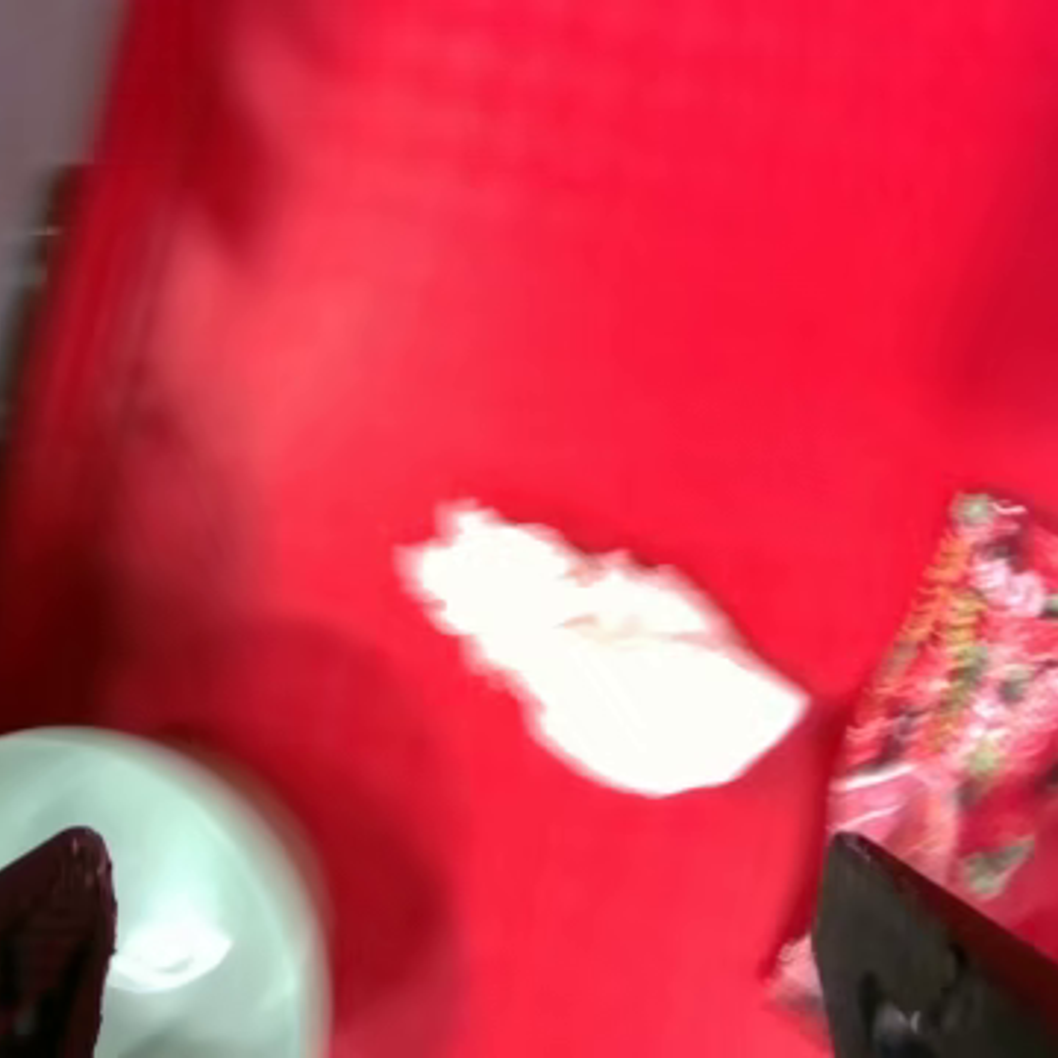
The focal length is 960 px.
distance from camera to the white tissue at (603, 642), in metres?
Approximately 0.229 metres.

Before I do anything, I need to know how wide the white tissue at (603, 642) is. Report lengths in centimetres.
Approximately 4.9 centimetres.

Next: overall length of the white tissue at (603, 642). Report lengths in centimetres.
Approximately 9.4 centimetres.

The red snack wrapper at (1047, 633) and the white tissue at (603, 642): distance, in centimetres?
Approximately 10.5 centimetres.

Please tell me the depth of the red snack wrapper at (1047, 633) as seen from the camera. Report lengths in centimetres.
Approximately 22.5 centimetres.

